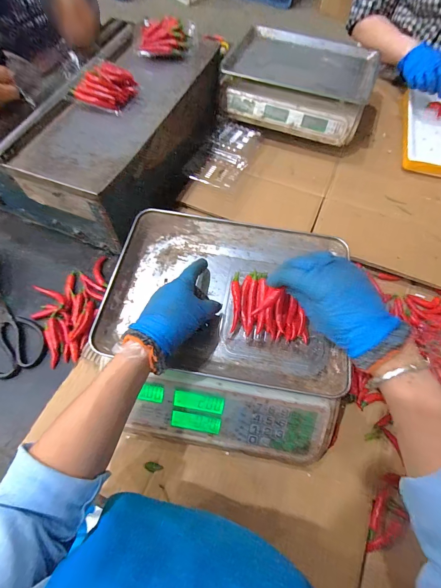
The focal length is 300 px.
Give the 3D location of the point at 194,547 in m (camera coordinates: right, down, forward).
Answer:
(-0.023, 0.218, 0.258)

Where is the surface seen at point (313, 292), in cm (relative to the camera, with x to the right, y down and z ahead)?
(9.5, -0.2, 30.6)

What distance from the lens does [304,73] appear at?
753 mm

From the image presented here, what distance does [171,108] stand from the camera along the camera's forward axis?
1.803 feet

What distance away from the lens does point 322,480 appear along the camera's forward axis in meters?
0.421

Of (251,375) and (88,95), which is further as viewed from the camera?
(88,95)

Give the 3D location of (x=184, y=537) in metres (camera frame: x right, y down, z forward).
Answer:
(-0.032, 0.218, 0.267)

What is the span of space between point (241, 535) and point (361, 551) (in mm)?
194

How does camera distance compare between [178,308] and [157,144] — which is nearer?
[178,308]

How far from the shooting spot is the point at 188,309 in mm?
334

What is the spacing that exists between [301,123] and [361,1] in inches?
16.48

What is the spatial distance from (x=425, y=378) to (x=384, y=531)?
0.271 metres

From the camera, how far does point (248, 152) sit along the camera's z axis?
2.262 ft

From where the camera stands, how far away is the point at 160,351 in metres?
0.306

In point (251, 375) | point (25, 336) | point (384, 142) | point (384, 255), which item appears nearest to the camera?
point (251, 375)

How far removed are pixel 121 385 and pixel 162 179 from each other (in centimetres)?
44.1

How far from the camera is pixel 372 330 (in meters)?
0.282

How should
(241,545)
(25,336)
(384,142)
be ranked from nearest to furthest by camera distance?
(241,545) < (25,336) < (384,142)

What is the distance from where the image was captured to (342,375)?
369mm

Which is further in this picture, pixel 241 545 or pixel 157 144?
pixel 157 144

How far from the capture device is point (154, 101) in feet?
1.823

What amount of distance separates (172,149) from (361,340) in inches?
20.20

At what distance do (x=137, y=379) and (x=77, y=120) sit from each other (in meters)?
0.469
